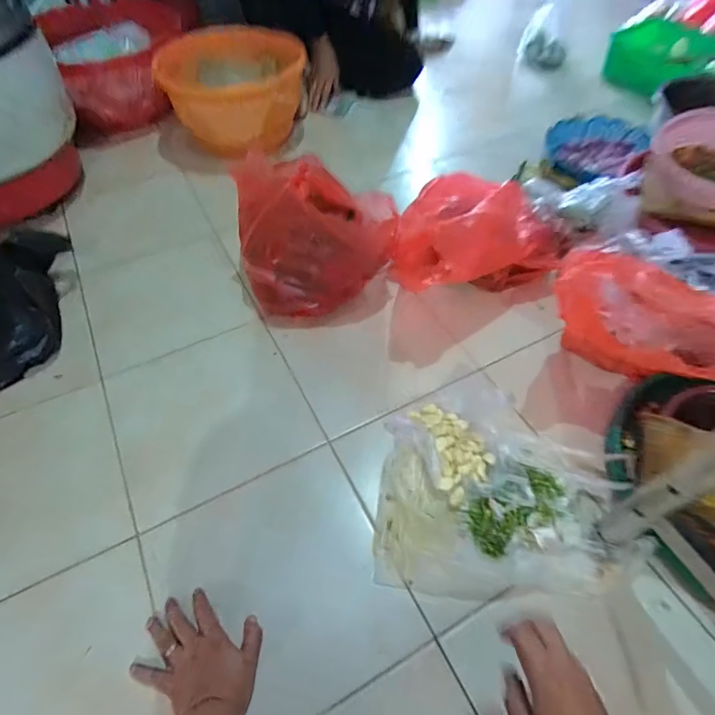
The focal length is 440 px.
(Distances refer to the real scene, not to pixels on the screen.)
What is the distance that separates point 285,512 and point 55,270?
699mm

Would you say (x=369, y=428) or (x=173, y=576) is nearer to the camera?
(x=173, y=576)

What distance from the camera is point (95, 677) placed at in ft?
1.696

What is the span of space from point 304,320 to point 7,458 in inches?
20.79

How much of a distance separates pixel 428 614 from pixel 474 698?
9.6cm

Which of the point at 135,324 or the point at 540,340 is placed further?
the point at 135,324

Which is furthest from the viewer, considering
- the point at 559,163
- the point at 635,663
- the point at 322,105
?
the point at 322,105

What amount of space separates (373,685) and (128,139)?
4.373 feet

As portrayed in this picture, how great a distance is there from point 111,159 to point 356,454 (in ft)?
3.302

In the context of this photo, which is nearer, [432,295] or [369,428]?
[369,428]

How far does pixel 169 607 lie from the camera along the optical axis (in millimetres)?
560

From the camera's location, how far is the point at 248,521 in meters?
0.631

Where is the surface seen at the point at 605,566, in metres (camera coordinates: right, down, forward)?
(0.323, 0.272, 0.577)

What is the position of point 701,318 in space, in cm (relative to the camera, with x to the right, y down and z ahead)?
(45.6, -5.2, 58.8)

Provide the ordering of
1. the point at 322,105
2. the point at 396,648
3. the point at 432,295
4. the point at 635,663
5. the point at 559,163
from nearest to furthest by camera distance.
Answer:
the point at 635,663, the point at 396,648, the point at 432,295, the point at 559,163, the point at 322,105

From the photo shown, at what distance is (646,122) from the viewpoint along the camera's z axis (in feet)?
3.801

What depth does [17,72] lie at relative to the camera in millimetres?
863

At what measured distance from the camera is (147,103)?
4.163 feet

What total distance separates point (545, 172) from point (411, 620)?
1.010m

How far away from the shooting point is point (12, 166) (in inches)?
36.25

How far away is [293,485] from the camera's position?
2.202 ft

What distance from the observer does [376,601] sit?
0.636 metres

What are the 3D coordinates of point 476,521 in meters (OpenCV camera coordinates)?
(0.166, 0.228, 0.619)
